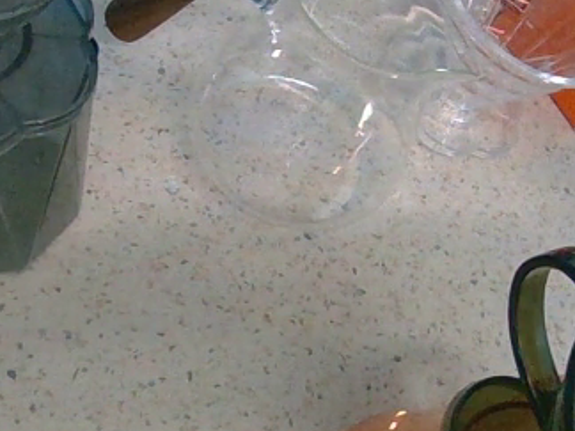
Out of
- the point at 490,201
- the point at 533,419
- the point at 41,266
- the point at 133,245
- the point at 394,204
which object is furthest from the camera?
the point at 490,201

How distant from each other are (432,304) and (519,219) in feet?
0.303

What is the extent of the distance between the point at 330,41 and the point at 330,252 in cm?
14.7

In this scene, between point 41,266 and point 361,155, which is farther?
point 361,155

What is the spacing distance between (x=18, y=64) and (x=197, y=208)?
13.4cm

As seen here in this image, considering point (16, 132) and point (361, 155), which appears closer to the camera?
point (16, 132)

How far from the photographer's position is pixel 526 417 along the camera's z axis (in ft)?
0.760

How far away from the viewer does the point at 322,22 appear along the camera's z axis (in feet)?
1.427

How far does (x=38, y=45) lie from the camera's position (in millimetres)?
224

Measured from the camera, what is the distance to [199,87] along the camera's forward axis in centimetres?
37.3

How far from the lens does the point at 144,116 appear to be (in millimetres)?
351

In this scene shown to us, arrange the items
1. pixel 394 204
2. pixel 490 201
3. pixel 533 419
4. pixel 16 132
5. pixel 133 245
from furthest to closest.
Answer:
pixel 490 201 → pixel 394 204 → pixel 133 245 → pixel 533 419 → pixel 16 132

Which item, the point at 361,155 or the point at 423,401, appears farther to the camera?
the point at 361,155

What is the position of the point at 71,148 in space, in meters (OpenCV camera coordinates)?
(-0.076, -0.024, 0.240)

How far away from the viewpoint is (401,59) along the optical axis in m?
0.444

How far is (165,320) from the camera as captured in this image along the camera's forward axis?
0.302m

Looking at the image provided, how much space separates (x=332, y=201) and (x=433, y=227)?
6.1cm

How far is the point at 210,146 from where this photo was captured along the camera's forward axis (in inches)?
14.07

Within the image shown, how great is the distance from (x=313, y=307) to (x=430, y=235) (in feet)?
0.293

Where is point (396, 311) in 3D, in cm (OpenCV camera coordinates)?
(5.4, 4.8, 35.1)

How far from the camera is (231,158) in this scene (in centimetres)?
35.9

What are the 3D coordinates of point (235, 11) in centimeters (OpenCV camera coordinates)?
(-3.1, -12.1, 41.1)

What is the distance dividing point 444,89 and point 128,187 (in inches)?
8.70
